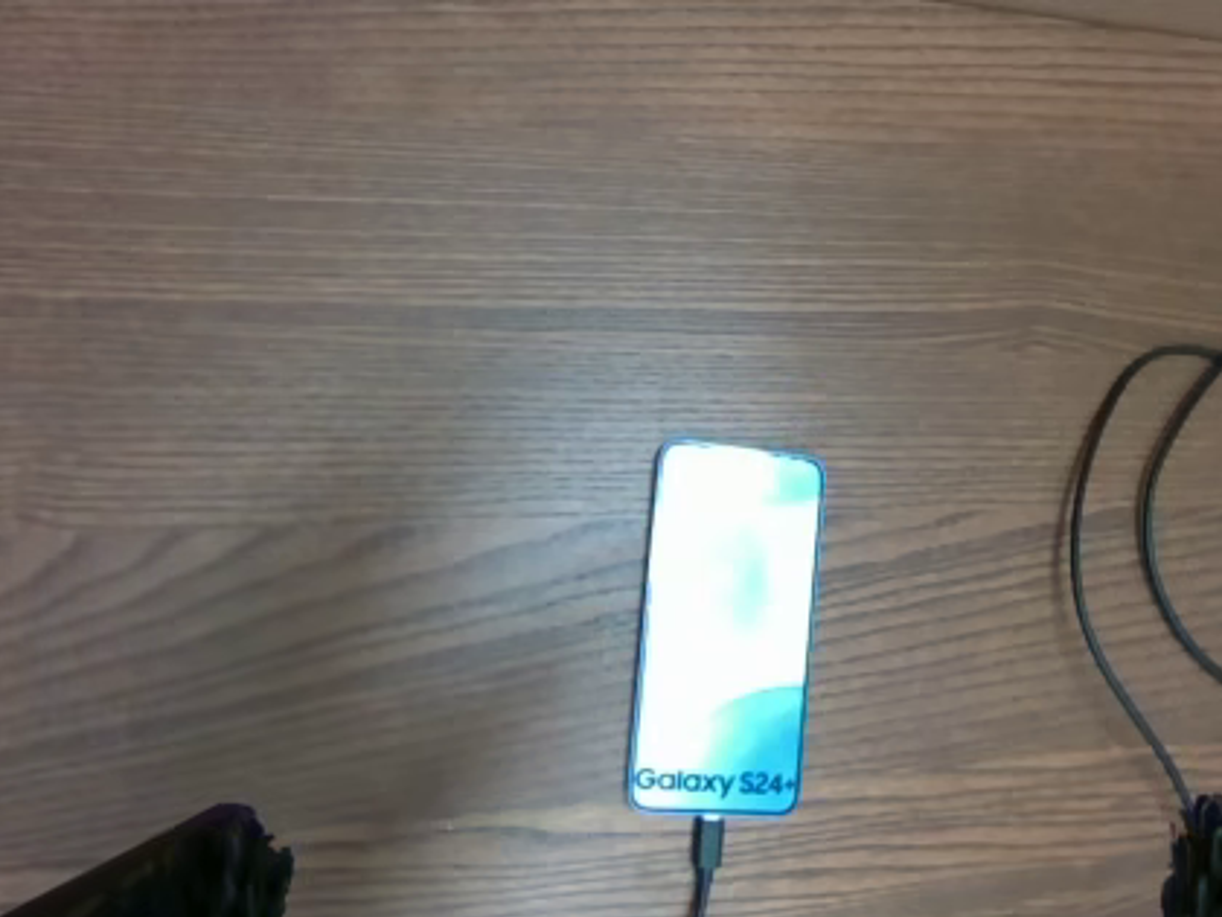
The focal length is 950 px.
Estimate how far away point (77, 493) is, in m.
0.35
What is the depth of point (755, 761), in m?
0.41
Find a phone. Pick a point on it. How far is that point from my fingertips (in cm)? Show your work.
Where the fingertips would meet: at (726, 860), depth ≈ 9.5 cm
Phone: at (737, 522), depth ≈ 41.6 cm
Ahead = object depth - fingertip depth = 41.6 - 9.5 = 32.1 cm
Right of the fingertips ≈ 0.2 cm
Down from the fingertips ≈ -3.5 cm
Straight-line distance = √(ahead² + right² + down²) = √(32.1² + 0.2² + (-3.5)²) = 32.3 cm
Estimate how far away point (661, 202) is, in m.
0.43
